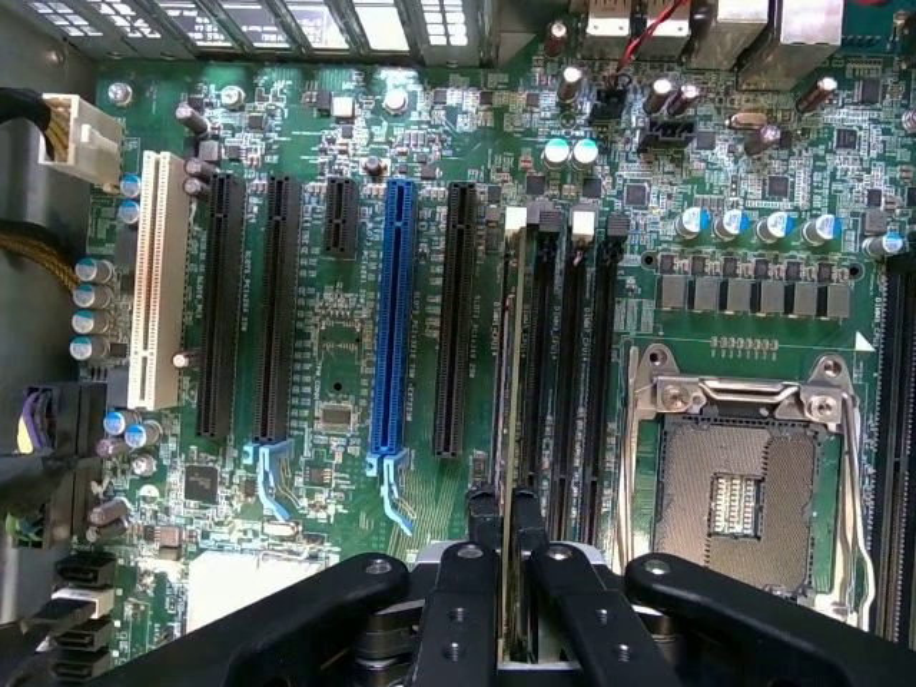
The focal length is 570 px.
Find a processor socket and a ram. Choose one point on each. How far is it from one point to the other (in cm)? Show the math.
Processor socket: at (739, 495), depth ≈ 18.3 cm
Ram: at (513, 372), depth ≈ 17.4 cm
Offset across the image ≈ 8.5 cm
Depth offset = 18.3 − 17.4 = 0.9 cm
Straight-line distance = √(offset across the image² + depth offset²) = √(8.5² + 0.9²) = 8.5 cm
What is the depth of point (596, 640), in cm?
7.8
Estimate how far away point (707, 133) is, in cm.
18.6
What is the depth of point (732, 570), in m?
0.182
